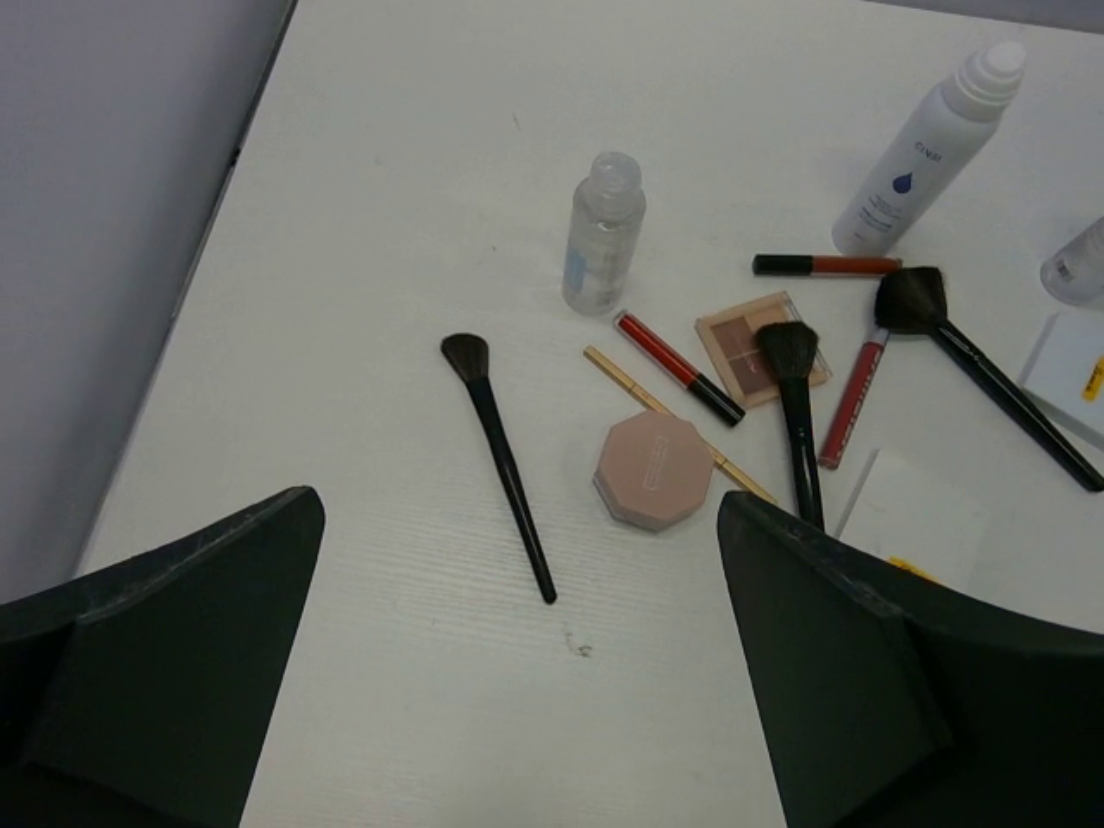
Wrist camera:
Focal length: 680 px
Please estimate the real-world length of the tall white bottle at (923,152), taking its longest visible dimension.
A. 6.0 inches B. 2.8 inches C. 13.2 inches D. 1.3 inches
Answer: A. 6.0 inches
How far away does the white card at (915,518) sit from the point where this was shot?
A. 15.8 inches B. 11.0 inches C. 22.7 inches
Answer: A. 15.8 inches
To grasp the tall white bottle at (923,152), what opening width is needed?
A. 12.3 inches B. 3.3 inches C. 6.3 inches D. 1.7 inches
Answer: D. 1.7 inches
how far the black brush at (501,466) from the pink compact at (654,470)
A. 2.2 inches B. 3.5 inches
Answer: B. 3.5 inches
